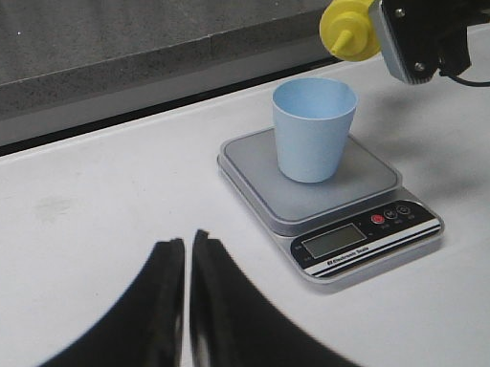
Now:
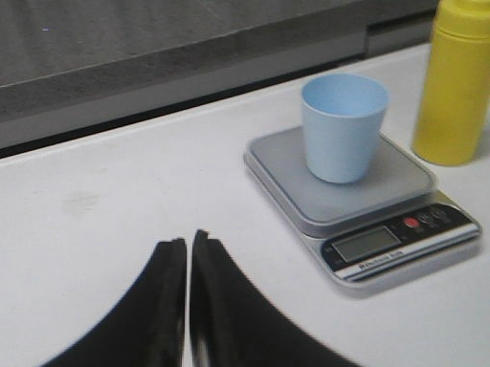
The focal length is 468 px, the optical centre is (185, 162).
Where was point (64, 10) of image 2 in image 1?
[38, 14]
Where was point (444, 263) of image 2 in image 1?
[409, 258]
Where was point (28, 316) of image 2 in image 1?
[1, 320]
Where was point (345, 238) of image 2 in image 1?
[315, 236]
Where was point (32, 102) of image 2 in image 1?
[5, 106]
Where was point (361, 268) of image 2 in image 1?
[329, 264]
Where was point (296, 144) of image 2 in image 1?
[267, 146]
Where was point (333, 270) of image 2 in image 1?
[302, 268]
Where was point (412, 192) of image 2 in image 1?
[378, 190]
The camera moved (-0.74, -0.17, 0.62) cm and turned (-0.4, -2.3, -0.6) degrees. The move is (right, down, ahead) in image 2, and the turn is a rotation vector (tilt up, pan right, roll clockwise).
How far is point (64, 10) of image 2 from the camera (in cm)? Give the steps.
Match in image 1: (38, 14)
Lens distortion: small
With the camera's turn undone = (38, 14) rotated by (0.4, 2.3, 0.6) degrees = (60, 11)
Disparity in x = 60 - 64 = -4 px, too small to triangulate
Estimated depth ≈ 73.7 cm
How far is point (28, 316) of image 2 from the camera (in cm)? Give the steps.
Match in image 1: (1, 320)
Lens distortion: small
With the camera's turn undone = (1, 320) rotated by (0.4, 2.3, 0.6) degrees = (21, 312)
Disparity in x = 21 - 28 = -7 px, too small to triangulate
Estimated depth ≈ 40.8 cm
